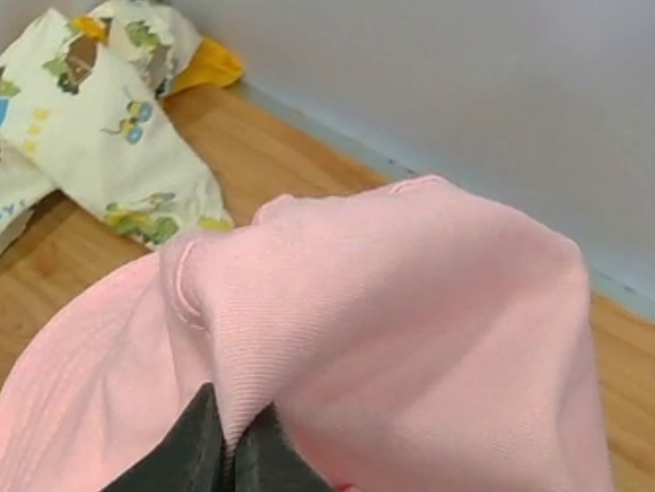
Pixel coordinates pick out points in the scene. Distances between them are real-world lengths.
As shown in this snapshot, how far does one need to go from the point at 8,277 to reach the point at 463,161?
0.431 m

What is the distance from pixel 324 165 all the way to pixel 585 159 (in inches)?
9.73

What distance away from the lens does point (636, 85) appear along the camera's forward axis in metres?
0.552

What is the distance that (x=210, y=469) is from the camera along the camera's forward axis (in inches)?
3.81

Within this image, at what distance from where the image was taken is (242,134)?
0.789m

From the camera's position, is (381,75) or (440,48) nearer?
(440,48)

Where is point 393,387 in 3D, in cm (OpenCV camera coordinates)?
(1.3, 2.9, 15.8)

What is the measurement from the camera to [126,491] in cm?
8.9

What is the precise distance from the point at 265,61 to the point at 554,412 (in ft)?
2.294

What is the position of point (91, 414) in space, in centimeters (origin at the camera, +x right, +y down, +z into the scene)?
(-5.8, 4.1, 18.2)

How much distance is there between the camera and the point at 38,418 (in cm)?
20.8

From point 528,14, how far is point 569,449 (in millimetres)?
468

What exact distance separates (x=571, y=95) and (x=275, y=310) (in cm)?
50.7

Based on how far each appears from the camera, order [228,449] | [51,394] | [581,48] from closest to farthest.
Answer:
[228,449] → [51,394] → [581,48]

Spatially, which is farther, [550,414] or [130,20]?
[130,20]

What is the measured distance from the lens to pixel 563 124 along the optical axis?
0.614m

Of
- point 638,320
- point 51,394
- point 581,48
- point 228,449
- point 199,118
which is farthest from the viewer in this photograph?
point 199,118

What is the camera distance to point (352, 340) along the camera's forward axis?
14.7cm

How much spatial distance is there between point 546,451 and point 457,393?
2.2 centimetres

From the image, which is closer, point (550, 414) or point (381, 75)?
point (550, 414)

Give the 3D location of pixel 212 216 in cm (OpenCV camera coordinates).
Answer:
(-10.5, -2.6, 69.4)

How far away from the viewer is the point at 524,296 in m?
0.176

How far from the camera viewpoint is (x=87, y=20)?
0.763m
